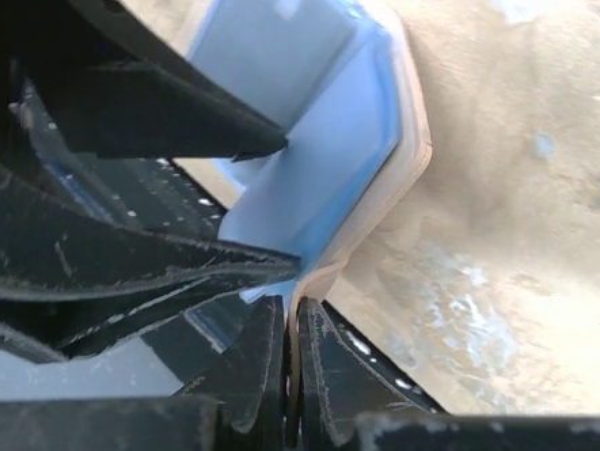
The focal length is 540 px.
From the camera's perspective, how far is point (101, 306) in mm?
148

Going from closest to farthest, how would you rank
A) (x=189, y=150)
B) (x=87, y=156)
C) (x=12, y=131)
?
(x=12, y=131) → (x=189, y=150) → (x=87, y=156)

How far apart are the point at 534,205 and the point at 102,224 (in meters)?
0.137

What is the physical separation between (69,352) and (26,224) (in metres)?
0.075

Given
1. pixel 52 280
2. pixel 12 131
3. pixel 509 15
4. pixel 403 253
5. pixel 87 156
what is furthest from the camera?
pixel 87 156

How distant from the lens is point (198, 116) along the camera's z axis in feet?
0.562

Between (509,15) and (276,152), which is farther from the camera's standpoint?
(276,152)

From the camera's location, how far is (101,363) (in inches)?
13.88

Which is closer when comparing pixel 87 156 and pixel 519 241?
pixel 519 241

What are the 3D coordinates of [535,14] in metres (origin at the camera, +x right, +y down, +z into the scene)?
(0.072, -0.064, 0.164)

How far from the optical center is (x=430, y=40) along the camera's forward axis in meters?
0.184

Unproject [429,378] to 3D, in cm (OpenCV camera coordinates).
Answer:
(5.4, 6.4, 22.1)

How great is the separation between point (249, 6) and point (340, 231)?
0.345ft

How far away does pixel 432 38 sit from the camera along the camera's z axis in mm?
184

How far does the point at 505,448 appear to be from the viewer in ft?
0.103

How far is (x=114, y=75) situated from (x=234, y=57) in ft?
0.269

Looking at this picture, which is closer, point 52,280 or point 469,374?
point 52,280

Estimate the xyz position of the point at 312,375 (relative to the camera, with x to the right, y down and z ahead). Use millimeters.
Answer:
(2, 25, 89)

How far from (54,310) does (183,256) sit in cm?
4.1

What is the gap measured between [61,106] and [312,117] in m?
0.086

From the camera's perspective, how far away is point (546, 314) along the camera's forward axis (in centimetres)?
18.7

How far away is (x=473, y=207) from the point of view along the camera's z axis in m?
0.191

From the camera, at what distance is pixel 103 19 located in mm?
137
